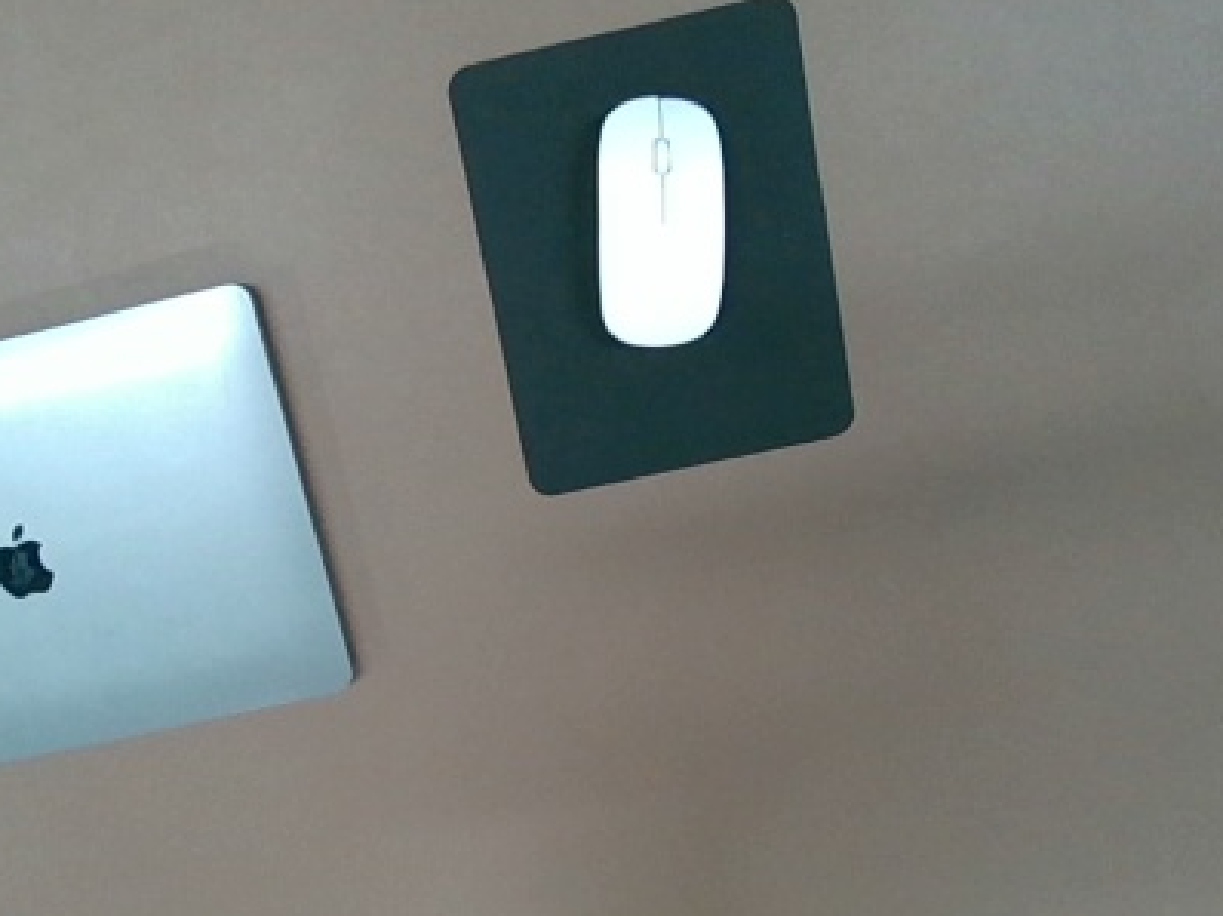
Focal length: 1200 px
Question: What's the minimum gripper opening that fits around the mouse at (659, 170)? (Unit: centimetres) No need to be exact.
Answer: That'd be about 6 cm.

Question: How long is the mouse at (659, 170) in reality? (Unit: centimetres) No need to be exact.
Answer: Approximately 11 cm.

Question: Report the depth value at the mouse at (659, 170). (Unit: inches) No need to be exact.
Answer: I'd say 21 in.

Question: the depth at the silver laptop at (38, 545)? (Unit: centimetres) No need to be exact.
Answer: Maybe 60 cm.

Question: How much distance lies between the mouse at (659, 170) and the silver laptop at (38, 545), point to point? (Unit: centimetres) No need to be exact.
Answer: 36 cm

